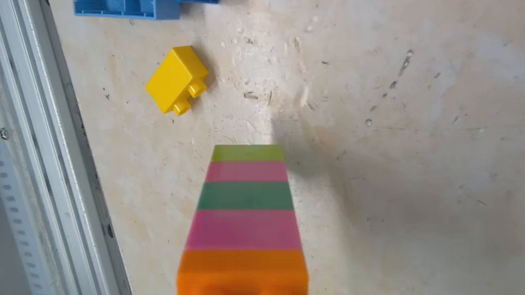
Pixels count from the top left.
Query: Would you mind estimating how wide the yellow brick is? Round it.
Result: 3 centimetres
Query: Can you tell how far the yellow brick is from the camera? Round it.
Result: 19 centimetres
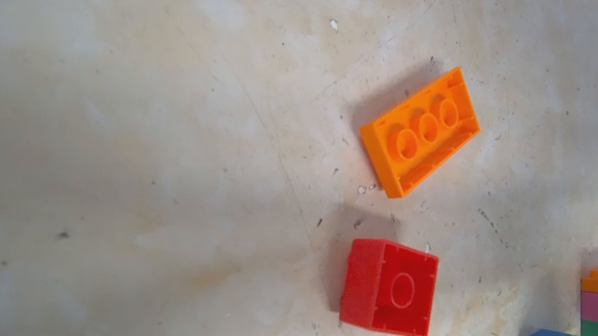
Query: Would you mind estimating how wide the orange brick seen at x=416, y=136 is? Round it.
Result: 3 centimetres
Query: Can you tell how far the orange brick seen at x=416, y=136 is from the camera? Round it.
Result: 17 centimetres
